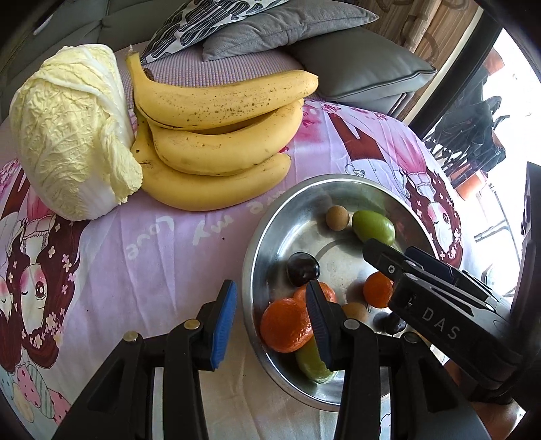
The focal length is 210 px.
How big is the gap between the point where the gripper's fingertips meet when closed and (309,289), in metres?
0.030

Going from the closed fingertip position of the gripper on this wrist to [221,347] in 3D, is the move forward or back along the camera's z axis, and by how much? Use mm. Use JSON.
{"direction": "back", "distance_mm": 56}

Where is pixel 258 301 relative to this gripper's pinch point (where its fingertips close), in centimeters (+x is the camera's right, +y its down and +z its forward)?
(-0.8, 1.8, 2.2)

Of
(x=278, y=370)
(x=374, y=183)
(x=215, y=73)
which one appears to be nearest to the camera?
(x=278, y=370)

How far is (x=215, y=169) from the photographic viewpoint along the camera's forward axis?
6.42 inches

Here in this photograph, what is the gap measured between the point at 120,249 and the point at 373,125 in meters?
0.448

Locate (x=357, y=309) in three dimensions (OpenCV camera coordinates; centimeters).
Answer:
(7.9, 6.9, 16.6)

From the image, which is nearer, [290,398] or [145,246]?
[290,398]

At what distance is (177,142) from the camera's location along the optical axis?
0.473 ft

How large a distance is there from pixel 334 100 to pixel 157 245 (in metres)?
0.406

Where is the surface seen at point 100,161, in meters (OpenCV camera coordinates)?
(-0.116, -0.049, 0.101)

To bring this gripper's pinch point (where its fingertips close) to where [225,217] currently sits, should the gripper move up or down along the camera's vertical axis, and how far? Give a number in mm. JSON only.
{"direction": "up", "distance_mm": 50}

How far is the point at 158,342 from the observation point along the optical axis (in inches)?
2.66

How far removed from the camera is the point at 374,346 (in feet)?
0.203

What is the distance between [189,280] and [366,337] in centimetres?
14.7

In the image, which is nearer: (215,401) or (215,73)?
(215,401)

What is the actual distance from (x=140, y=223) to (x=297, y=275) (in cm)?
15.6

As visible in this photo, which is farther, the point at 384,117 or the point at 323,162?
the point at 384,117

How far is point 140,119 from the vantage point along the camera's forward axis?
0.455 feet

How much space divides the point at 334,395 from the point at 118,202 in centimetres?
23.4

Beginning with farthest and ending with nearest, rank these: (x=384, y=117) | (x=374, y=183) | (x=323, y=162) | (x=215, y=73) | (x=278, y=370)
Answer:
(x=384, y=117), (x=215, y=73), (x=323, y=162), (x=374, y=183), (x=278, y=370)

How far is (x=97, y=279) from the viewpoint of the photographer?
146 mm

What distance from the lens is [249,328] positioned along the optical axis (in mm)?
135

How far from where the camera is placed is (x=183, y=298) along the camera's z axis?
160 millimetres

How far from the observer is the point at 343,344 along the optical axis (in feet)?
0.230

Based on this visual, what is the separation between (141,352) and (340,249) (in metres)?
0.198

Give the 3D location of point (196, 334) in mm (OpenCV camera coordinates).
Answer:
(-28, 39, 70)
